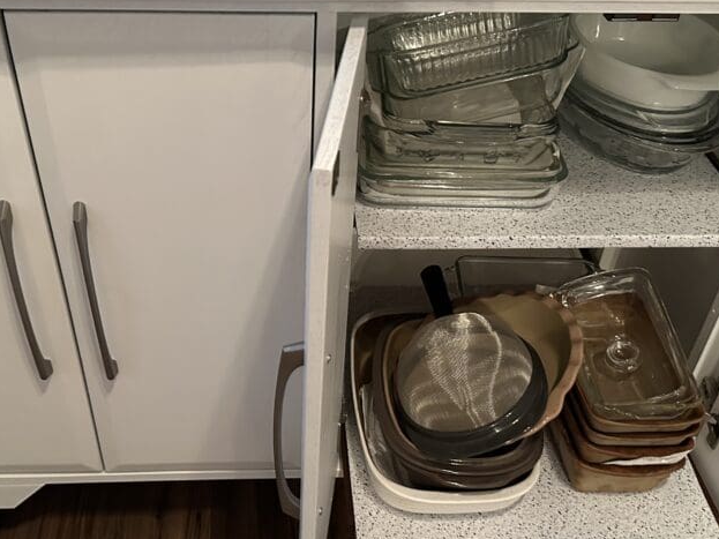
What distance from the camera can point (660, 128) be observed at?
3.73 feet

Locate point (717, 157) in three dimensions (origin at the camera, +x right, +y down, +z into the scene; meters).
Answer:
(0.48, -0.15, 1.24)

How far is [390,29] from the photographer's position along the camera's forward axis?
109cm

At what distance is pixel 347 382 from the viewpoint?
1.26 metres

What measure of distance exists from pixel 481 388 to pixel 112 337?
0.47 m

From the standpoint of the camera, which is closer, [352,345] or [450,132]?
[450,132]

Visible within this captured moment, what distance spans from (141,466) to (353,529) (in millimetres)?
378

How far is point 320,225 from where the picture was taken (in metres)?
0.70

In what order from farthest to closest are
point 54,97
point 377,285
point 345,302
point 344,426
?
point 377,285, point 344,426, point 345,302, point 54,97

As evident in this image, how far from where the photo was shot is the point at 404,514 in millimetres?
1154

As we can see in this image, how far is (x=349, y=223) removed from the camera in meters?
0.92

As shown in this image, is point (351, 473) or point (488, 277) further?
point (488, 277)

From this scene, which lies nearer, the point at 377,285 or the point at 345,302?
the point at 345,302

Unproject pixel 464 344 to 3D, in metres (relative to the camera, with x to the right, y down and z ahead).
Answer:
(0.14, 0.10, 1.18)

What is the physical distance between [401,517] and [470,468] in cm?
12

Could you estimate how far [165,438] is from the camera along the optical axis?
1.19 metres

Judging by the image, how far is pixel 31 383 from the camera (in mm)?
1103

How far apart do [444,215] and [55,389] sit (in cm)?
53

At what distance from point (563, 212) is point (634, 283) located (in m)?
0.30

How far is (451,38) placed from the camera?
1.11 meters

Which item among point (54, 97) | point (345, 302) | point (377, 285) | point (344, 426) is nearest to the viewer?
point (54, 97)

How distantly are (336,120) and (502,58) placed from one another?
0.46 metres

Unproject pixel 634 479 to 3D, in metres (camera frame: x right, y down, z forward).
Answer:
(0.36, 0.28, 1.20)
